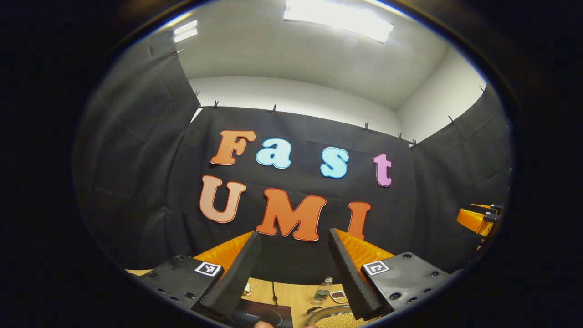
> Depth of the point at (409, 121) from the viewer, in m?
1.830 meters
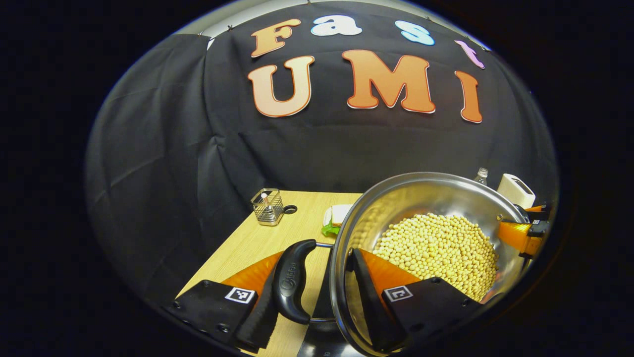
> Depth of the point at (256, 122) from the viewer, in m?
0.619 meters
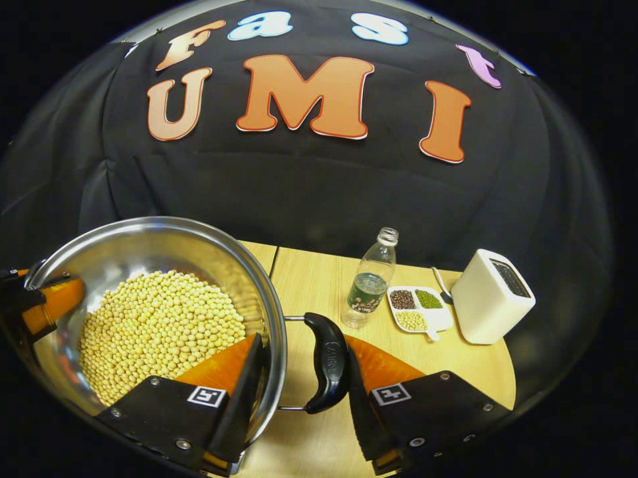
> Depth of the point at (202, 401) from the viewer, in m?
0.049 meters
